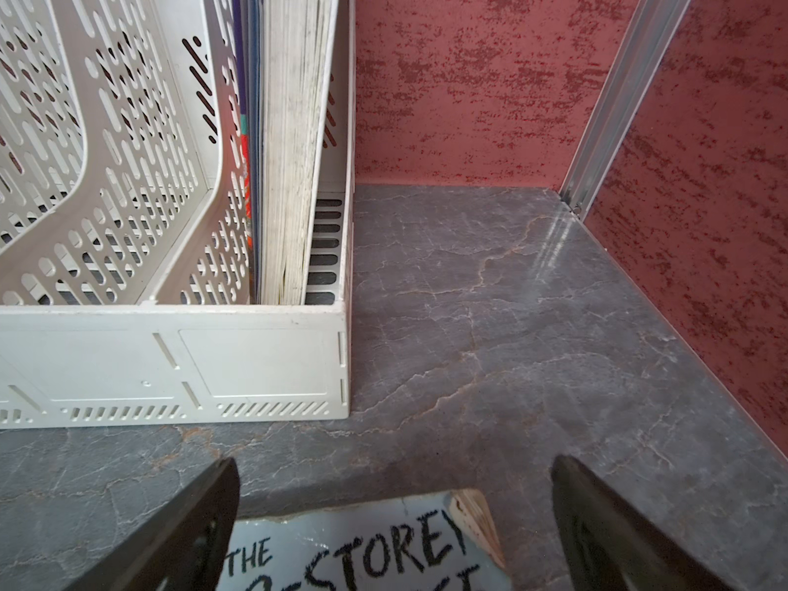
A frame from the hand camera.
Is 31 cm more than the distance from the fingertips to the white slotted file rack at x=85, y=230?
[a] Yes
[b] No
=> a
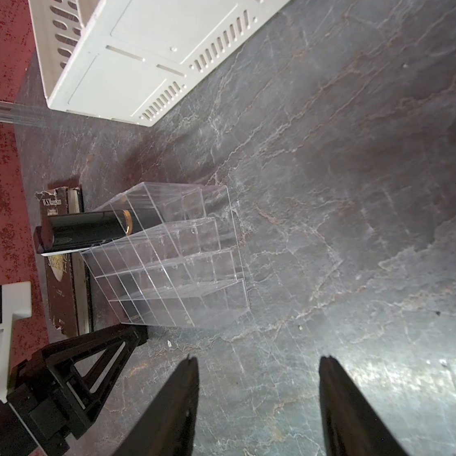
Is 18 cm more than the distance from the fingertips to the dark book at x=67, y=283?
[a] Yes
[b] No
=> b
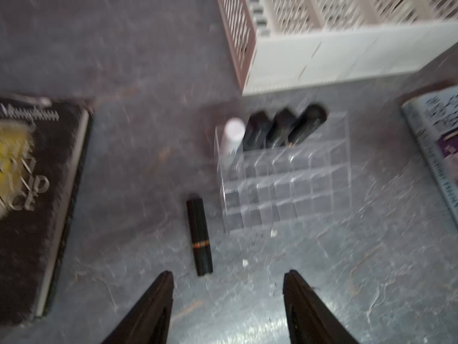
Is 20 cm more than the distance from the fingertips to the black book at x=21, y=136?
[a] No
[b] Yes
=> a
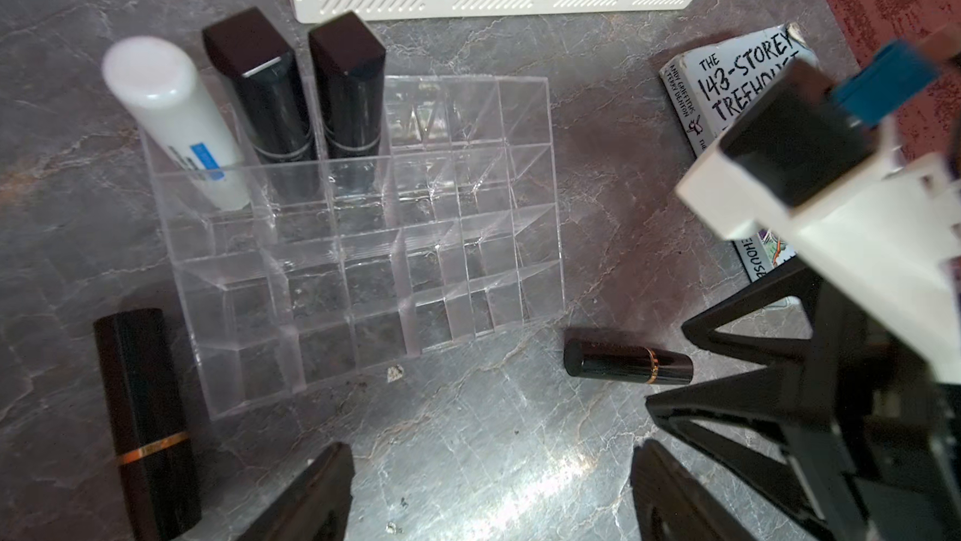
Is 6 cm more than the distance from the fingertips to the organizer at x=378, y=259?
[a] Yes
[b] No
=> b
